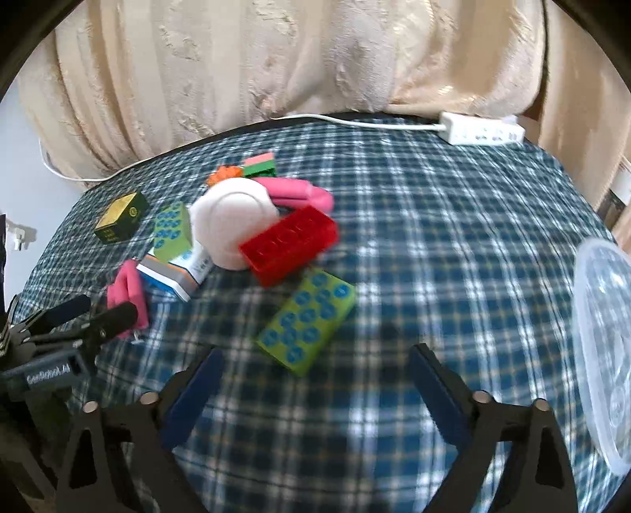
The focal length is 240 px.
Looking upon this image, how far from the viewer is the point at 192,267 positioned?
16.3 cm

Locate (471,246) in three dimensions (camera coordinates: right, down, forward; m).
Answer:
(0.123, -0.025, 0.165)

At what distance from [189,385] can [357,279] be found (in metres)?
0.120

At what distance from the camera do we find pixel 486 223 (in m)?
0.177

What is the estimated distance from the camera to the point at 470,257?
15.9 cm

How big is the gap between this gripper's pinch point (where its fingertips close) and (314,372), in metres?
0.017

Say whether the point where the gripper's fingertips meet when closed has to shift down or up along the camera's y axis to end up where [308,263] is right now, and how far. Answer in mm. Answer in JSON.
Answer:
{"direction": "up", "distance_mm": 47}

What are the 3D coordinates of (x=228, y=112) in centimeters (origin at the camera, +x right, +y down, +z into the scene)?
(-17.1, -31.6, 36.4)

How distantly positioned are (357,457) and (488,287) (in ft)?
0.457

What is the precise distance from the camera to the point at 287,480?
0.306ft

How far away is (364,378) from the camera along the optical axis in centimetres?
12.3

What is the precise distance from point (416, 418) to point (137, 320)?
0.201 meters

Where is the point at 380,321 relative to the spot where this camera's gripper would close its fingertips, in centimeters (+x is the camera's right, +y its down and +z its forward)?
(3.7, -1.0, 1.2)

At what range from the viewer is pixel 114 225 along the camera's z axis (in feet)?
0.711

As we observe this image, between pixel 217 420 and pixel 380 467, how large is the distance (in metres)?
0.094

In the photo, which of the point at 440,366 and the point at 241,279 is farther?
the point at 241,279

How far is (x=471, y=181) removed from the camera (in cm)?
21.6

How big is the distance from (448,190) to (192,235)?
0.800ft

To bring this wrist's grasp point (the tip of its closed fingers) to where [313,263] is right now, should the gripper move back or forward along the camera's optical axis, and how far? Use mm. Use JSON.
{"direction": "forward", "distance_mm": 44}

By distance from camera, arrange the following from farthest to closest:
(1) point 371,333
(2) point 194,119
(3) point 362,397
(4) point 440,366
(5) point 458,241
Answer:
(2) point 194,119, (5) point 458,241, (1) point 371,333, (3) point 362,397, (4) point 440,366

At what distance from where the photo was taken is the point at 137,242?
228 millimetres

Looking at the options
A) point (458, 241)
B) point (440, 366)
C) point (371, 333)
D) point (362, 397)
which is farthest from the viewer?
point (458, 241)

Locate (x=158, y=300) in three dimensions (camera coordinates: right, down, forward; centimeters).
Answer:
(-13.2, 1.9, 17.1)

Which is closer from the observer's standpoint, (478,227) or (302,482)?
(302,482)

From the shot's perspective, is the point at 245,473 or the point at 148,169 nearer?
the point at 245,473

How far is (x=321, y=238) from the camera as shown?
0.165 m

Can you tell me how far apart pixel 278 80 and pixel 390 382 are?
44.6 centimetres
